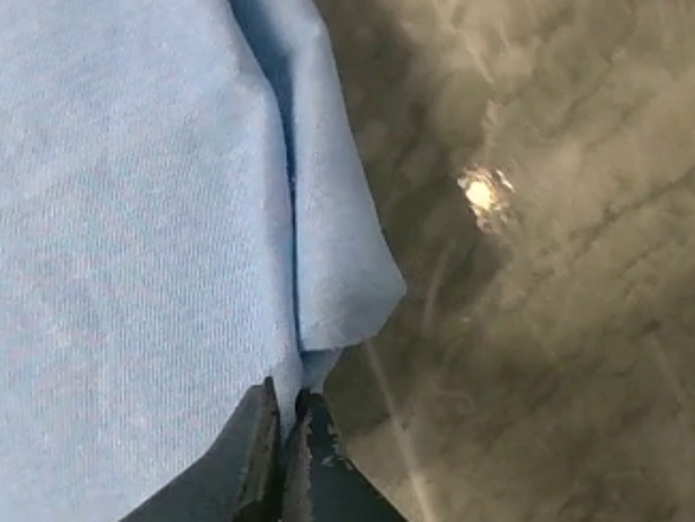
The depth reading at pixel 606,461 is one hundred fifty-six millimetres.
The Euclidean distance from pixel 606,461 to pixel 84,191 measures one hundred twenty-four millimetres.
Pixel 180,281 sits one hundred seventy-eight millimetres from the camera.
